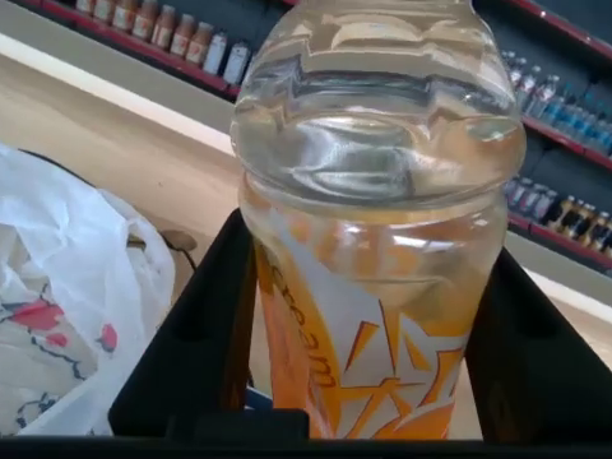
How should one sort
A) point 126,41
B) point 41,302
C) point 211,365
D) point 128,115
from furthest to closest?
point 126,41, point 128,115, point 41,302, point 211,365

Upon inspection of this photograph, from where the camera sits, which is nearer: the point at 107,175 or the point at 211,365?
the point at 211,365

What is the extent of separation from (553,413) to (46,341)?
1.277 ft

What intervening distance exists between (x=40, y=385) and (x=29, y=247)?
0.437 ft

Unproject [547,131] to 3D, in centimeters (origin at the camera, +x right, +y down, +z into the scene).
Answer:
(99.4, -40.2, 168.6)

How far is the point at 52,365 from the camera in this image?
33.7cm

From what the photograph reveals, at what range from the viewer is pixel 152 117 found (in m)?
0.427

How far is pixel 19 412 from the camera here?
0.977ft

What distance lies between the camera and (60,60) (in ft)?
1.332

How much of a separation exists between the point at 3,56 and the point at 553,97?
178.5 cm

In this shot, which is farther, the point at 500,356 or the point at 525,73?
the point at 525,73

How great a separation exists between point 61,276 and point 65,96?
26.0cm

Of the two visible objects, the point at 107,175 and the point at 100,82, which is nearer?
the point at 100,82

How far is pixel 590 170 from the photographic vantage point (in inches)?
71.72

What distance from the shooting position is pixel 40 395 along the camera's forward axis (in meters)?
0.313

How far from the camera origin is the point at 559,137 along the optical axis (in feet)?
5.427

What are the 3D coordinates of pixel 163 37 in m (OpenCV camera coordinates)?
(-0.563, -0.761, 1.680)

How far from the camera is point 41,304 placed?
379mm

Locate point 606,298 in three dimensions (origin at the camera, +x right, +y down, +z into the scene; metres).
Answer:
(0.365, 0.085, 0.494)

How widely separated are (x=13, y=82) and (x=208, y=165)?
0.819 ft

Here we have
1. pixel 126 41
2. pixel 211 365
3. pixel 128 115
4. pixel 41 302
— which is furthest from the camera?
pixel 126 41

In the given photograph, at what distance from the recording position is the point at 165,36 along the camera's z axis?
1682 millimetres

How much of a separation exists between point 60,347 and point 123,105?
0.233 metres
